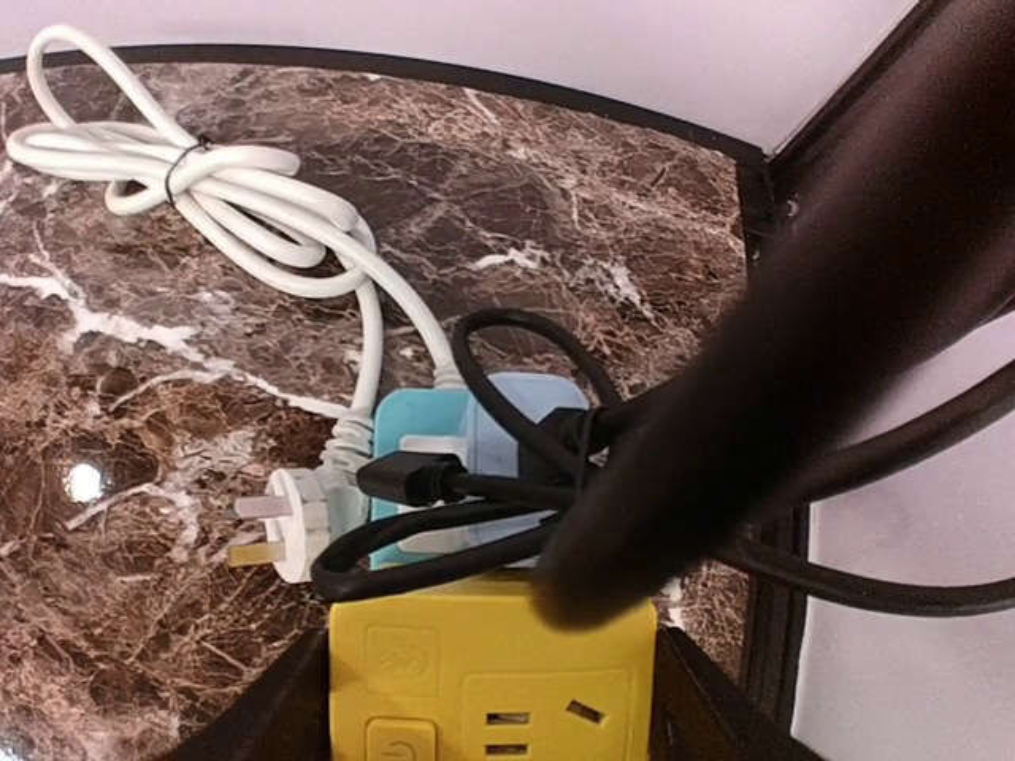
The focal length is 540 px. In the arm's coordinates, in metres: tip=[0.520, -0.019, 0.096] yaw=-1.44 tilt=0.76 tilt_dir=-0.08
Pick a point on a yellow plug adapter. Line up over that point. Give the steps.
Yellow plug adapter: at (452, 673)
Going straight down, the gripper lands at: (494, 658)
Offset right in the image ≈ -0.010 m
Offset up in the image ≈ 0.000 m
Image right, in the arm's axes = (cos(yaw), sin(yaw)) = (cos(-1.44), sin(-1.44)) = (0.130, -0.991)
Image up, in the arm's axes = (-sin(yaw), cos(yaw)) = (0.991, 0.130)
Move = offset right · image right + offset up · image up = -0.010 · (0.130, -0.991) + 0.000 · (0.991, 0.130) = (-0.001, 0.010) m
Goal = tip + move = (0.520, -0.019) + (-0.001, 0.010) = (0.519, -0.009) m
Distance to move = √((-0.001)² + 0.010²) = 0.010 m
Already lined up (within 0.02 m)? 0.010 < 0.02, so yes
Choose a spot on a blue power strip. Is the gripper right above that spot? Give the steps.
Blue power strip: at (409, 413)
Going straight down, the gripper lands at: (494, 658)
Offset right in the image ≈ -0.015 m
Offset up in the image ≈ 0.061 m
Image right, in the arm's axes = (cos(yaw), sin(yaw)) = (cos(-1.44), sin(-1.44)) = (0.130, -0.991)
Image up, in the arm's axes = (-sin(yaw), cos(yaw)) = (0.991, 0.130)
Move = offset right · image right + offset up · image up = -0.015 · (0.130, -0.991) + 0.061 · (0.991, 0.130) = (0.059, 0.023) m
Goal = tip + move = (0.520, -0.019) + (0.059, 0.023) = (0.579, 0.004) m
Distance to move = √(0.059² + 0.023²) = 0.063 m
Lined up (within 0.02 m)? 0.063 ≥ 0.02, so no
